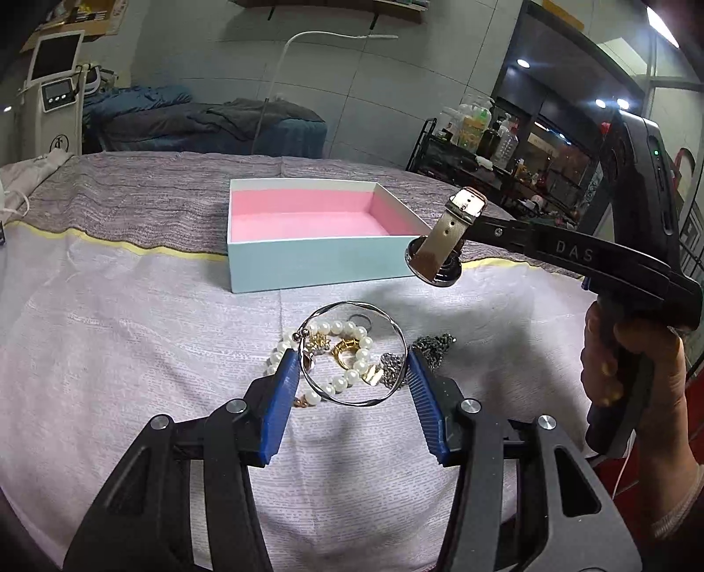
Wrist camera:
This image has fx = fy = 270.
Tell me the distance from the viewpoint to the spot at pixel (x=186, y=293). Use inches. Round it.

7

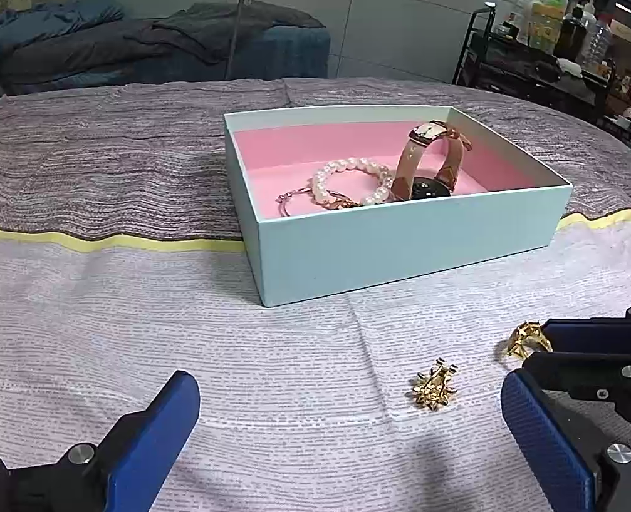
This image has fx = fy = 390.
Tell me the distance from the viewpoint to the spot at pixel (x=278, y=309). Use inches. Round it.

7

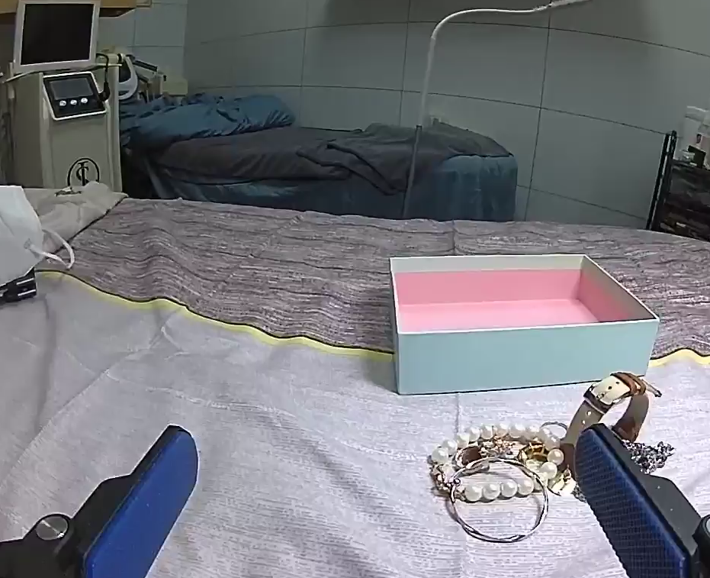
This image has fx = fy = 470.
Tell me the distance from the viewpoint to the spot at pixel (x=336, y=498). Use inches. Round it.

9

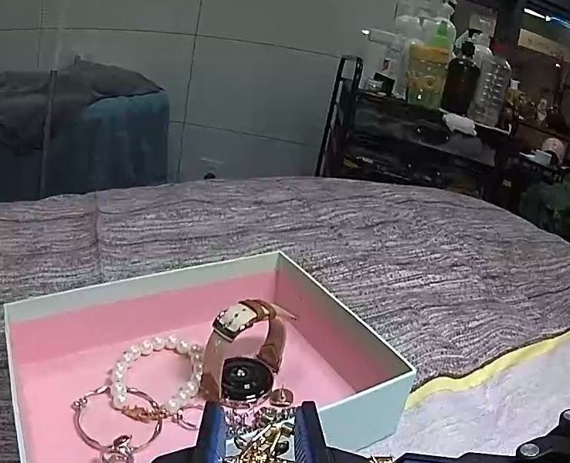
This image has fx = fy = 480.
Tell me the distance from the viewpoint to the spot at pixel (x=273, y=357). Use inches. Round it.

11

